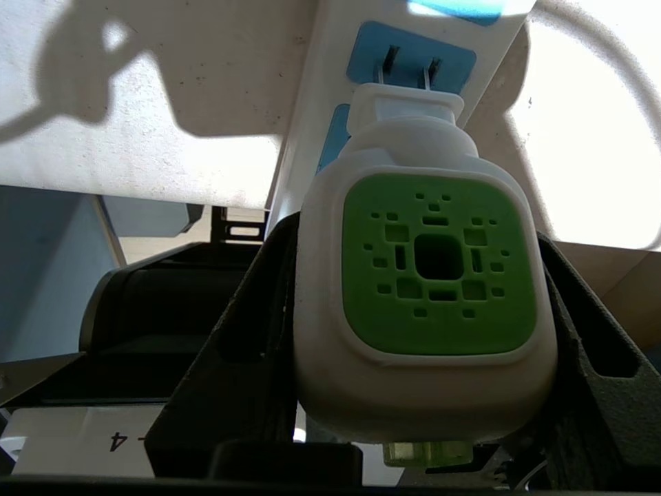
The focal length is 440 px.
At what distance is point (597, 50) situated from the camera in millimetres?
153

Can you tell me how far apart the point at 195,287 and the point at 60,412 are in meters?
0.141

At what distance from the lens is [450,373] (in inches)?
2.89

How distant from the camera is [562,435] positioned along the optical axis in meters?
0.076

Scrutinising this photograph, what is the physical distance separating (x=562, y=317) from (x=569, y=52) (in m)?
0.120

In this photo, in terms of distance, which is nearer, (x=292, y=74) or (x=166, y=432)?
(x=166, y=432)

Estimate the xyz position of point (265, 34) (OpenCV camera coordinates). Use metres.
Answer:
(-0.022, -0.072, 0.151)

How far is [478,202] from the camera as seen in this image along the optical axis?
0.284ft

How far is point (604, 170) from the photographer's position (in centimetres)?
20.0

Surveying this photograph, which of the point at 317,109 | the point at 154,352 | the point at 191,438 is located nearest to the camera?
the point at 191,438

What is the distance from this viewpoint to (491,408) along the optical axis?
7.3 centimetres

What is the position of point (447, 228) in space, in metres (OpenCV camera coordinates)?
(0.022, -0.004, 0.083)

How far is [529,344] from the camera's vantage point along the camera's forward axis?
75 mm

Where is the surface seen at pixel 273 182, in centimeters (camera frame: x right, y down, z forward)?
(-2.6, -3.0, 20.8)

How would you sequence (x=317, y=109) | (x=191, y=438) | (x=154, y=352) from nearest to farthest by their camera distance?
(x=191, y=438)
(x=317, y=109)
(x=154, y=352)

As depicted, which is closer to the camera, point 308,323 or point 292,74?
point 308,323

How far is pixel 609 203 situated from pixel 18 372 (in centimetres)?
40.2

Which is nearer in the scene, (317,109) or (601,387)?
(601,387)

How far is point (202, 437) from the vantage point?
0.067 m

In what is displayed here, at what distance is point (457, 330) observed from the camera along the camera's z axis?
2.99 inches

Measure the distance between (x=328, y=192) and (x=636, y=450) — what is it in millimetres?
67

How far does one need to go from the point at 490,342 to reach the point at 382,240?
0.027 m

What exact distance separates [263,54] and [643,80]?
14.6 centimetres
